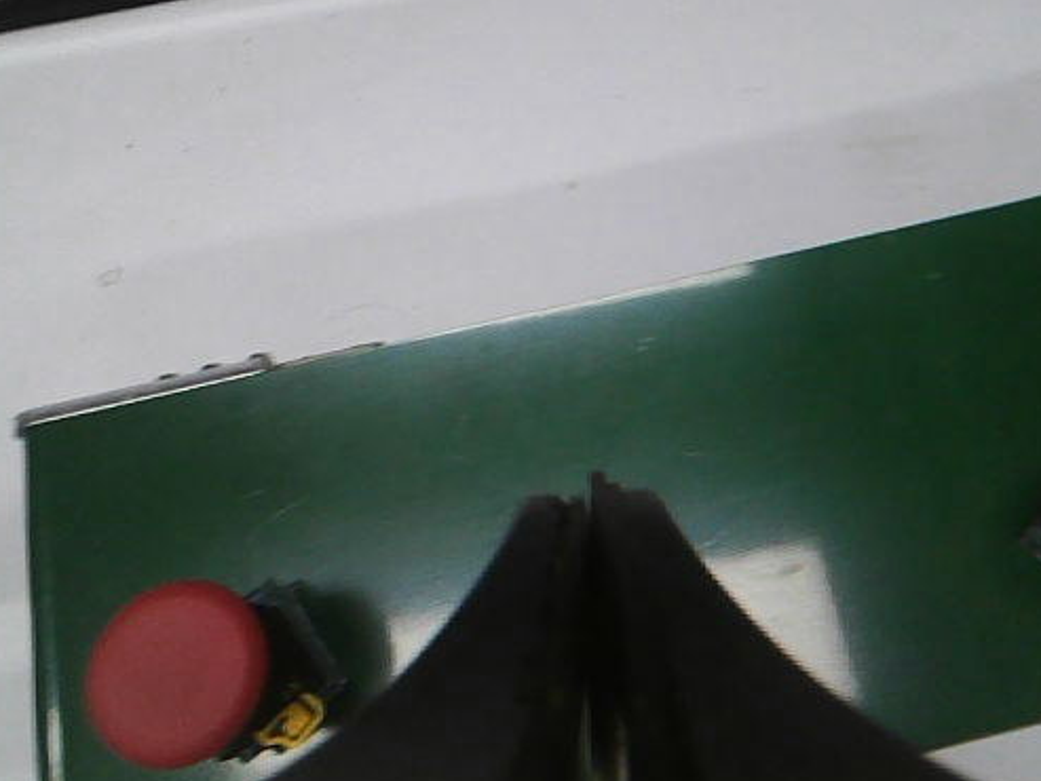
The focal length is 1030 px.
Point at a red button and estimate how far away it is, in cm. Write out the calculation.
Pixel: (180, 665)
Endpoints: (118, 614), (237, 733)
Span in pixels = sqrt((237 - 118)**2 + (733 - 614)**2) = 168 px
True span ~ 3.7 cm
Depth = focal length * true span / span in pixels = 1030 * 3.7 / 168 = 22.7 cm
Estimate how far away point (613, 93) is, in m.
0.414
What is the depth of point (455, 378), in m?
0.312
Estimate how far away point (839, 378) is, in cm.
30.7
